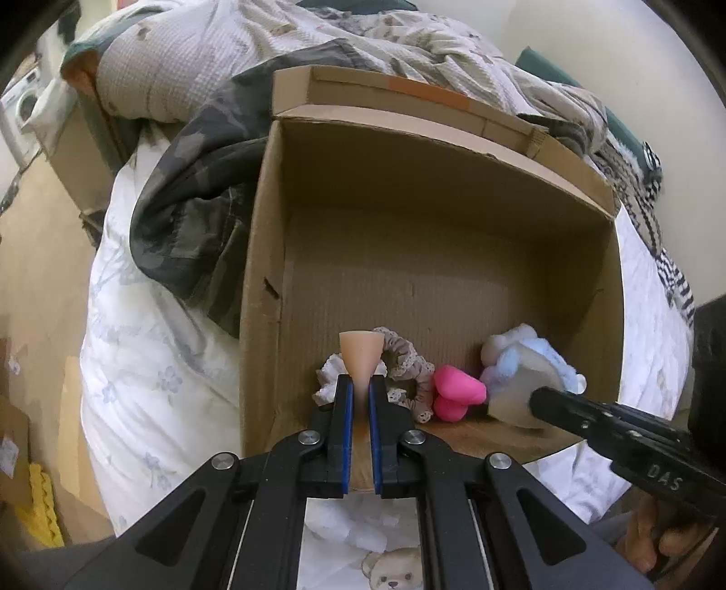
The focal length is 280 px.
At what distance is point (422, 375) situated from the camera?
0.21 meters

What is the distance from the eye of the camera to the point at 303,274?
21.6 centimetres

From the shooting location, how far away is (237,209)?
194mm

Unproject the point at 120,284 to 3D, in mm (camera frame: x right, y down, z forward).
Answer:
(-235, -23, 199)

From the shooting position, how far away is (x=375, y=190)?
194 mm

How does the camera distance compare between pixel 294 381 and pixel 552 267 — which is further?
pixel 552 267

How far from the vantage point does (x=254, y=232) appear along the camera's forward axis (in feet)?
0.36

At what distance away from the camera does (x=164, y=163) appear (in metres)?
0.16

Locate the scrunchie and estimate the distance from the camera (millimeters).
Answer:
[402, 371], 201 millimeters

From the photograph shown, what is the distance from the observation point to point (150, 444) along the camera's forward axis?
15.6cm

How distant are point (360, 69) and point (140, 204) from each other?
28.0 cm

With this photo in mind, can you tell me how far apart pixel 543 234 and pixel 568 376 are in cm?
14.4

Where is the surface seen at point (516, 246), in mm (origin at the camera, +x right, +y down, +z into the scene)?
(164, -65, 256)

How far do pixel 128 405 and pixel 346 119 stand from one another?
263 millimetres

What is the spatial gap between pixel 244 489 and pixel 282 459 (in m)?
0.01

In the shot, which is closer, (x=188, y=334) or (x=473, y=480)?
(x=473, y=480)

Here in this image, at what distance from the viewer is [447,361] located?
0.23 meters

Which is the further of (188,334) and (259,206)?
(188,334)
